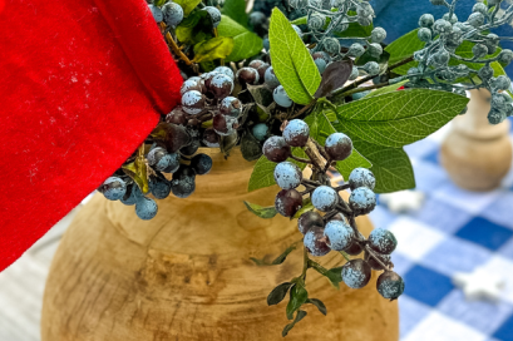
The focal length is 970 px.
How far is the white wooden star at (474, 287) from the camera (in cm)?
99.4
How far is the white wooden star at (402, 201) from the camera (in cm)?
113.1
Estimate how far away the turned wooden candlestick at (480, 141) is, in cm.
116.2
